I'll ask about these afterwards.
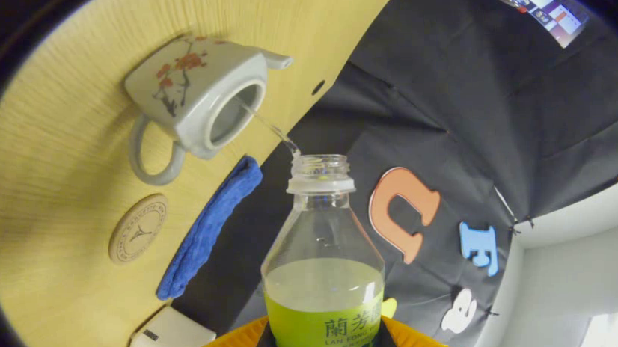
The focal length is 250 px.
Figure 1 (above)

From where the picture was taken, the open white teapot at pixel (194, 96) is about 0.095 m away.
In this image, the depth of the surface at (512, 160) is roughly 0.855 m.
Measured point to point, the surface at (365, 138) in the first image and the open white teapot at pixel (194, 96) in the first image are 0.829 m apart.
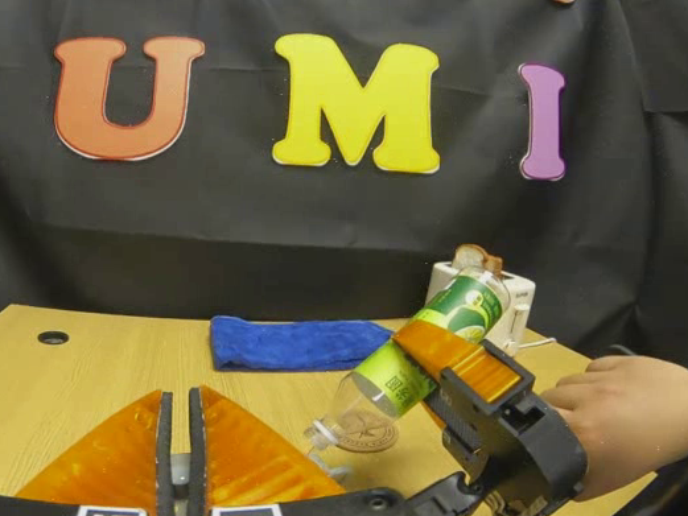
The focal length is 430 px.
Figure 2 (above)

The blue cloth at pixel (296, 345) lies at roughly 0.699 m from the camera.
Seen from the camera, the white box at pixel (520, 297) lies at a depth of 0.681 m.
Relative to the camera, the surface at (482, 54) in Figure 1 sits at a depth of 0.674 m.
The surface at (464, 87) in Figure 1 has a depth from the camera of 0.736 m.
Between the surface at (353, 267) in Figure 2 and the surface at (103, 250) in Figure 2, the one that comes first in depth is the surface at (103, 250) in Figure 2.
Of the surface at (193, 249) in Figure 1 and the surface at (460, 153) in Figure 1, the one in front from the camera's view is the surface at (193, 249) in Figure 1.
